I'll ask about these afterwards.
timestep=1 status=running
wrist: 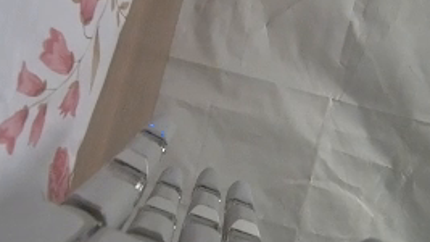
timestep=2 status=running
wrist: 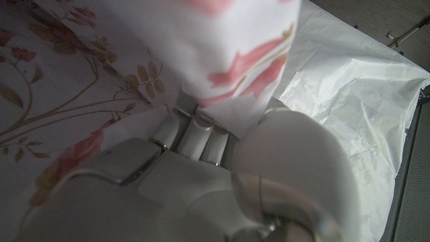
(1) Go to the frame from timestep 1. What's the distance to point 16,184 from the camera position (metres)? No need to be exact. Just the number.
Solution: 0.16
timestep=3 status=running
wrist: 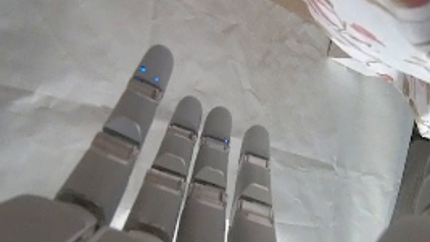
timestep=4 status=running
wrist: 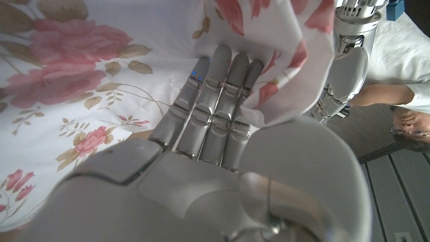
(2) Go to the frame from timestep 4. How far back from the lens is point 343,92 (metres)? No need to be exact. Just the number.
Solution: 0.21
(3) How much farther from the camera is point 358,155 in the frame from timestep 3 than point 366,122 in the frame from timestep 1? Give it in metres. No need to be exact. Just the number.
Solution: 0.33
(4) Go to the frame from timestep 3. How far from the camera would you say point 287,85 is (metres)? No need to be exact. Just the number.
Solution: 0.69
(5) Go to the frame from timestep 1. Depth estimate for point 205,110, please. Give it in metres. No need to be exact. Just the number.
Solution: 0.53
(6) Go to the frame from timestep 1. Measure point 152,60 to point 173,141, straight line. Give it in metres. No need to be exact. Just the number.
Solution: 0.12
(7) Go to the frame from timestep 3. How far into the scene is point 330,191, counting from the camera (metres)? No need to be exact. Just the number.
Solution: 0.76
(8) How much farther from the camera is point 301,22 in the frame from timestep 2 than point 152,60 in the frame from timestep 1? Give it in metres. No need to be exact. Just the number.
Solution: 0.25
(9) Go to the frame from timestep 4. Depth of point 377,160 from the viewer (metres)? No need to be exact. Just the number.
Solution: 1.51
